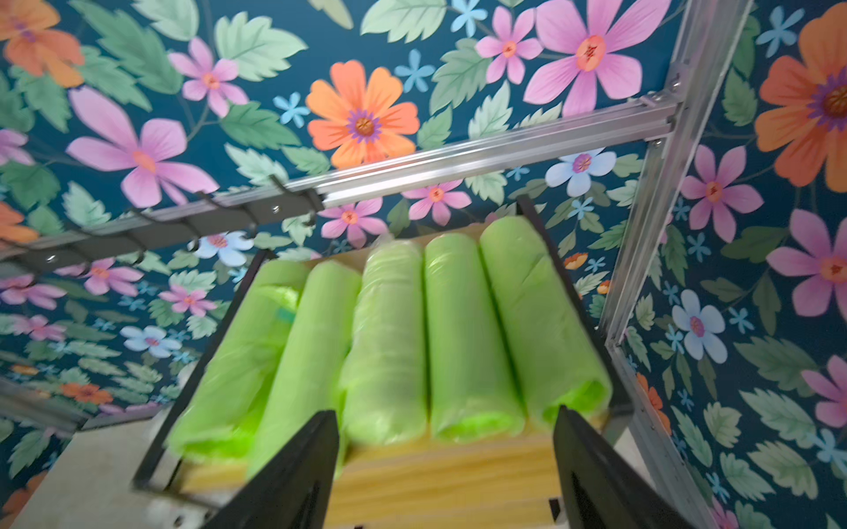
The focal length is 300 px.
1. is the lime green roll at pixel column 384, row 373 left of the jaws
Yes.
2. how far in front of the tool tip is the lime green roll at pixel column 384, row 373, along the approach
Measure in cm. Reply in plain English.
In the pointing direction, the distance still to close between the jaws and the lime green roll at pixel column 384, row 373 is 6.4 cm.
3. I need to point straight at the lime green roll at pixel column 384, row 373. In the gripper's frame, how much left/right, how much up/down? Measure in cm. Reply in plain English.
To center the lime green roll at pixel column 384, row 373 on the tool axis, the gripper moves 3.6 cm to the left and 4.6 cm down.
